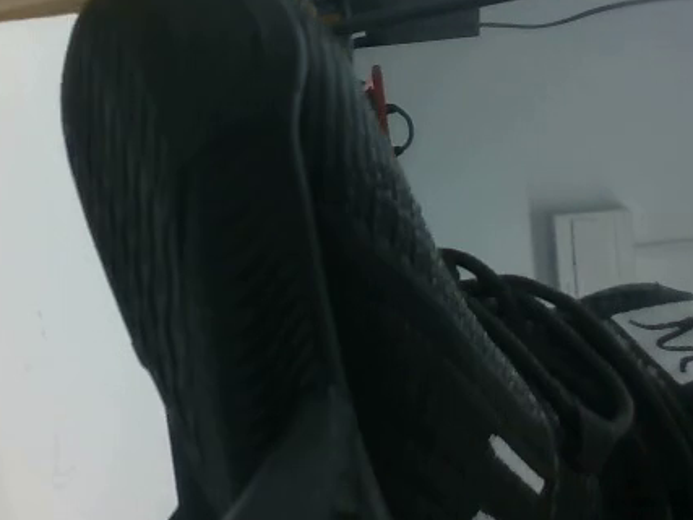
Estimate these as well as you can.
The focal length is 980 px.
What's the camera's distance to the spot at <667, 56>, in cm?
It's about 273.1 centimeters away.

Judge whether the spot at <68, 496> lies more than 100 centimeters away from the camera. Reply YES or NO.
NO

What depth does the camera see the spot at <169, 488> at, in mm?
It's roughly 781 millimeters from the lens.

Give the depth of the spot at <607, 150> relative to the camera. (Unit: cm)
281.0 centimeters from the camera.

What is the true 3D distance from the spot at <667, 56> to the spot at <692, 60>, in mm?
It comes to 64 millimeters.

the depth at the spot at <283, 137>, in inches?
5.1 inches from the camera.

